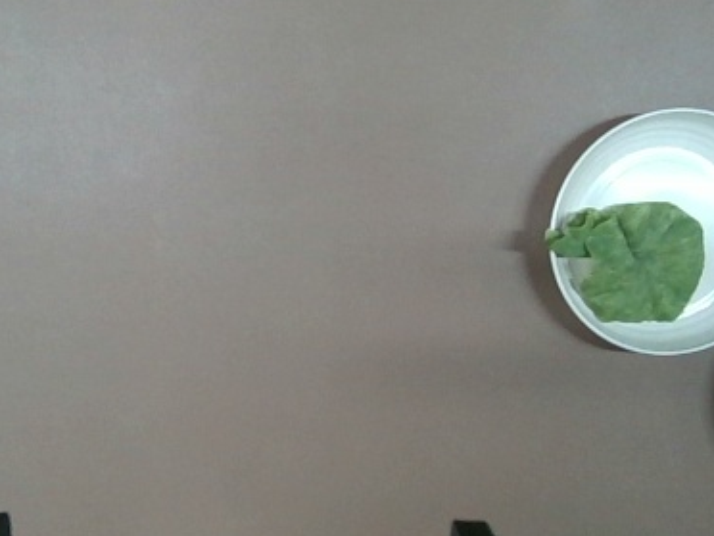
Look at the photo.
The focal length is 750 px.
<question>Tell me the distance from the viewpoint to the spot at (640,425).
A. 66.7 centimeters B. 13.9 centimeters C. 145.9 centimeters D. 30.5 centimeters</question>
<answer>A</answer>
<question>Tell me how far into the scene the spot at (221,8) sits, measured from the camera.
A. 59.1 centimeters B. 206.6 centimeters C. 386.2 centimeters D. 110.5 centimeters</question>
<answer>A</answer>
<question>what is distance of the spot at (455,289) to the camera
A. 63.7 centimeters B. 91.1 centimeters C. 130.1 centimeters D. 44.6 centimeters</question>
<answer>A</answer>
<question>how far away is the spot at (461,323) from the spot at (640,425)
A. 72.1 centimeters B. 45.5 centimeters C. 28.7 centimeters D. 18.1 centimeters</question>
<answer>D</answer>
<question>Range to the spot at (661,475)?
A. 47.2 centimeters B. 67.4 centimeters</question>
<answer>B</answer>
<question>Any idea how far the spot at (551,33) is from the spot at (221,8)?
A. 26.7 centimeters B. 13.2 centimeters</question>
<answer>A</answer>
